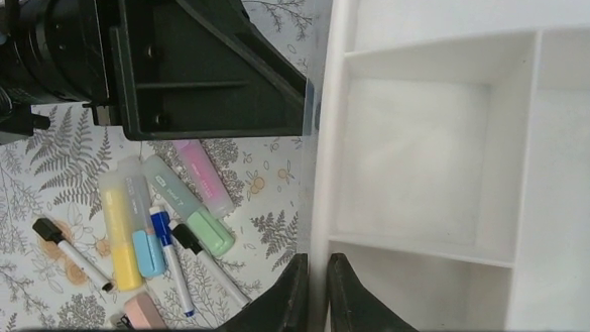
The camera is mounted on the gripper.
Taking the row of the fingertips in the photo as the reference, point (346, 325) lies below it.
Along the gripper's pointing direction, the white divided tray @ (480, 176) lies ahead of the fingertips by 2.8 centimetres.
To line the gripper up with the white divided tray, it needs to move 6.2 centimetres right.
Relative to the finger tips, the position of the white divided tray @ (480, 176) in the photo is higher.
